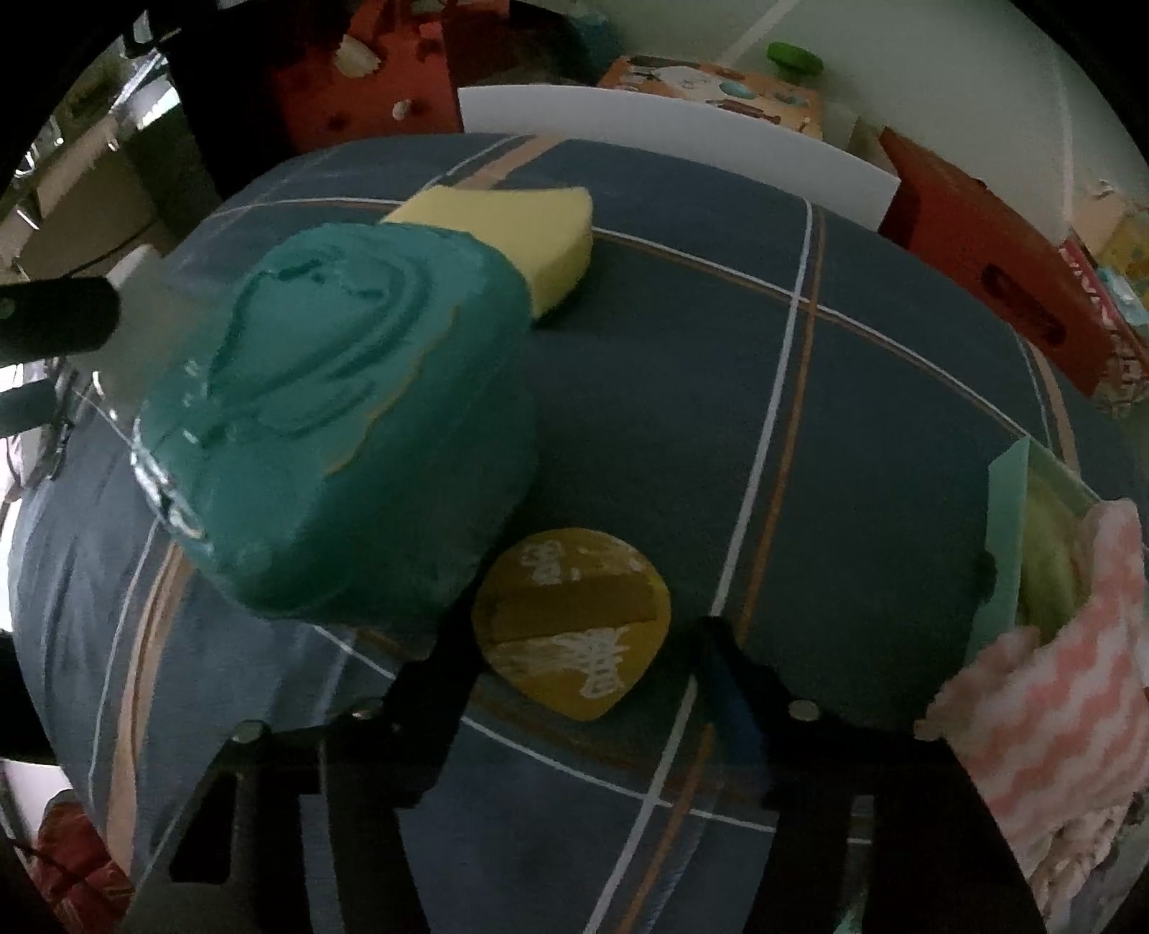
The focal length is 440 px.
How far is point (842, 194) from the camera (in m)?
0.24
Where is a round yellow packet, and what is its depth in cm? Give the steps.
Pixel: (575, 618)
Edge pixels: (496, 561), (646, 670)
Apparent size = √((646 - 496)² + (670 - 561)²) = 185 px
Real size ≈ 4.8 cm
Distance from the camera = focal length × real size / apparent size = 440 × 4.8 / 185 = 11.4 cm
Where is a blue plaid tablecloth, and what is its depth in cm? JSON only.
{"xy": [719, 360], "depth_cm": 15.9}
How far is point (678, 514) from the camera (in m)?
0.14
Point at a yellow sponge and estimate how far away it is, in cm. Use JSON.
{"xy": [518, 230], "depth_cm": 14.5}
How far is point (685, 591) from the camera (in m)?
0.13
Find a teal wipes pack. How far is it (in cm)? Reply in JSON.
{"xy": [338, 432], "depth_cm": 5.4}
